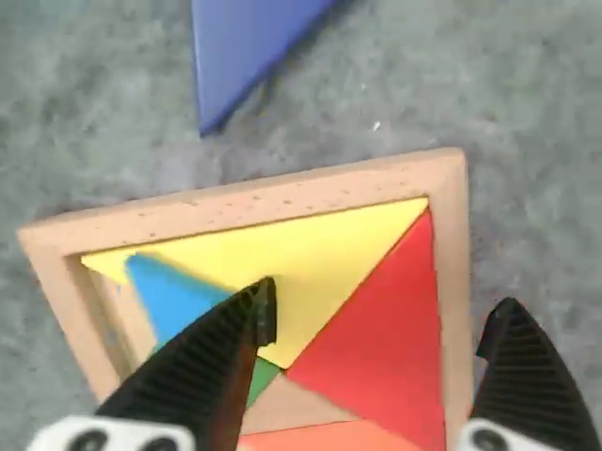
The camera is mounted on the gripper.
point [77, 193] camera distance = 124 mm.
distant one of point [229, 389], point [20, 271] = Point [20, 271].
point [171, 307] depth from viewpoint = 125 mm.
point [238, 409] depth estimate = 96 mm.
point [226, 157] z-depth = 121 mm.
